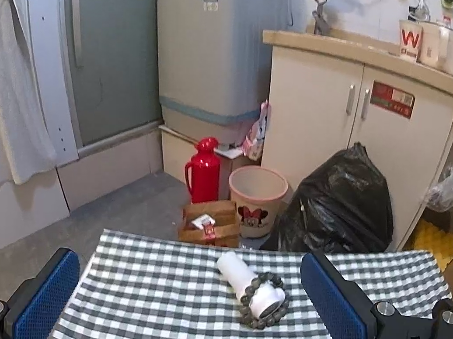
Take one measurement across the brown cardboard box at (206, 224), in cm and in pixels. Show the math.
True size ≈ 17.6 cm
Edge pixels: (182, 224), (238, 224)
Size in pixels = 238 - 182 = 56 px
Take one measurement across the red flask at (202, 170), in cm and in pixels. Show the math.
True size ≈ 13.8 cm
Edge pixels: (185, 170), (219, 170)
Size in pixels = 219 - 185 = 34 px
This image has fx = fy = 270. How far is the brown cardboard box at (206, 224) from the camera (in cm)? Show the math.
Depth = focal length * true size / size in pixels = 270 * 17.6 / 56 = 84.9 cm
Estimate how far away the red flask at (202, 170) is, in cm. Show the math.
Depth = focal length * true size / size in pixels = 270 * 13.8 / 34 = 109.6 cm
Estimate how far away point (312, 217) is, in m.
0.797
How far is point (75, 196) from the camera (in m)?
1.228
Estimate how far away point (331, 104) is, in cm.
79.7
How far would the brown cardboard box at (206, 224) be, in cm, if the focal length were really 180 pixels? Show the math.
Depth = focal length * true size / size in pixels = 180 * 17.6 / 56 = 56.6 cm
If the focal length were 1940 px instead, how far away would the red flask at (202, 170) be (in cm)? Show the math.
Depth = focal length * true size / size in pixels = 1940 * 13.8 / 34 = 787.4 cm
